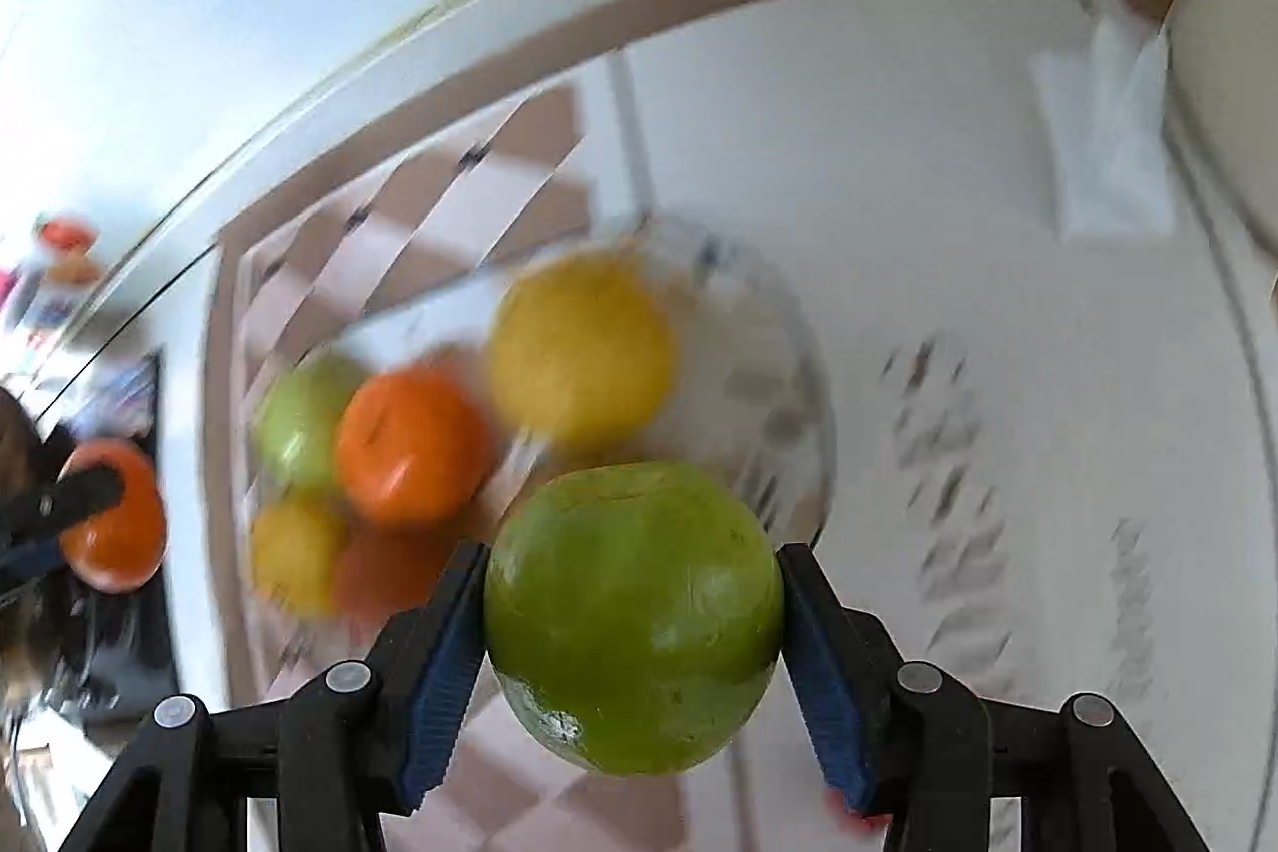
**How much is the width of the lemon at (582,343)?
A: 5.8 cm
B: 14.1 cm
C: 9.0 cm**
A

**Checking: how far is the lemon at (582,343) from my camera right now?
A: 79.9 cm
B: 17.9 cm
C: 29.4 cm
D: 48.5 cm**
B

